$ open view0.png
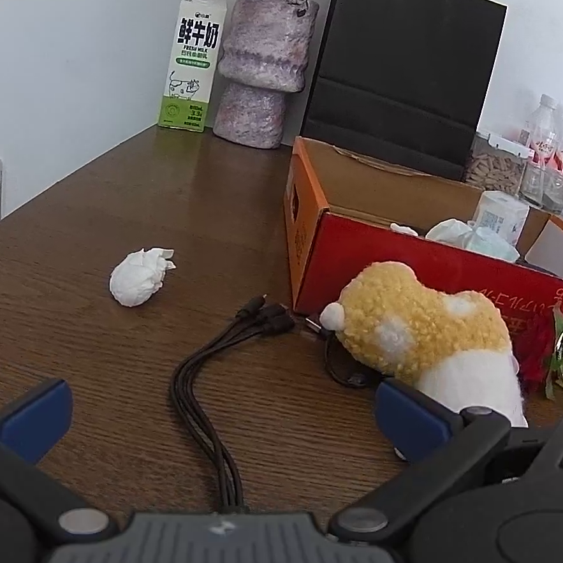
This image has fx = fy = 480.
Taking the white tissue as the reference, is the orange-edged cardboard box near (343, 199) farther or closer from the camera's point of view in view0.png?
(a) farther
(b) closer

a

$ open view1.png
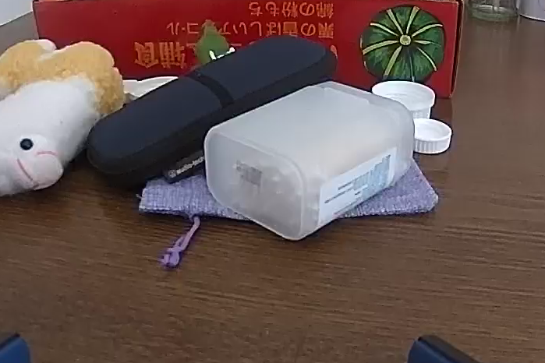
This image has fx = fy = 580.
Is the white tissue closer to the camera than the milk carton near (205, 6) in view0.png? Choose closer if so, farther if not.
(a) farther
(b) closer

b

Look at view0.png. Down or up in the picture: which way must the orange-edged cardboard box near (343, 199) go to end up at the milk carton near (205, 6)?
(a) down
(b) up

b

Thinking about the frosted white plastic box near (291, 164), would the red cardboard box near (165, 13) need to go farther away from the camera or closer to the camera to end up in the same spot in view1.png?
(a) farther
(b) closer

b

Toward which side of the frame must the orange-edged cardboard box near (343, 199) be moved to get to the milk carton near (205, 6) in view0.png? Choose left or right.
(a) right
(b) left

b

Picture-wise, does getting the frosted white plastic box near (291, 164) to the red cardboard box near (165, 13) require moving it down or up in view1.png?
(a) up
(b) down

a

